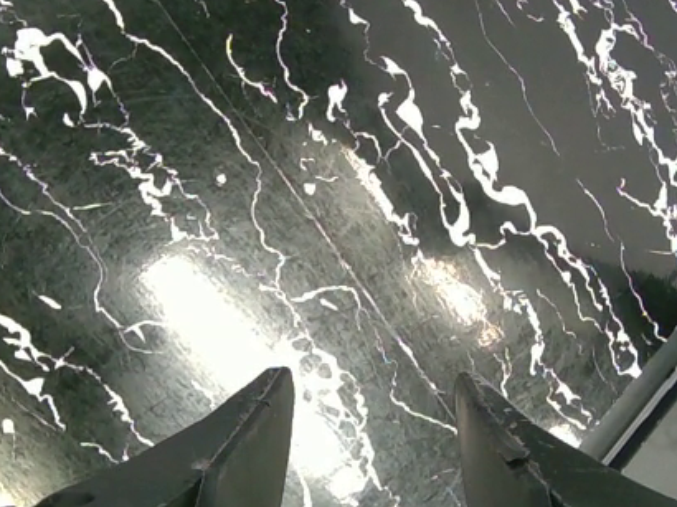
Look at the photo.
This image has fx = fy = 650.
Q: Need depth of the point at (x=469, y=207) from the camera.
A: Depth: 40.3 centimetres.
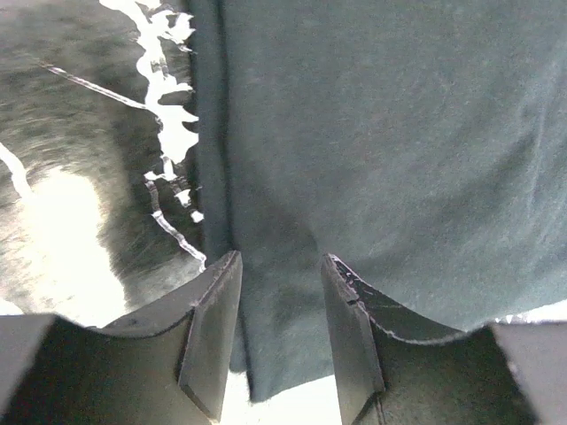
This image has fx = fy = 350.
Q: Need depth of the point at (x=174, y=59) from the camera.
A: Depth: 12.8 centimetres.
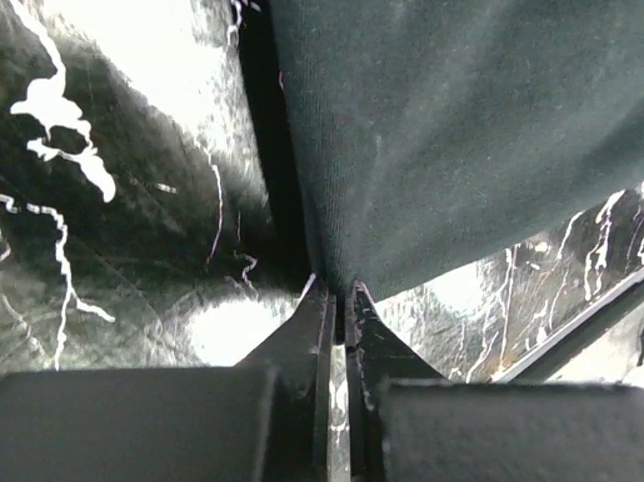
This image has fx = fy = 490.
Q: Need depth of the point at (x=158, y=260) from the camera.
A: Depth: 11.9 centimetres.
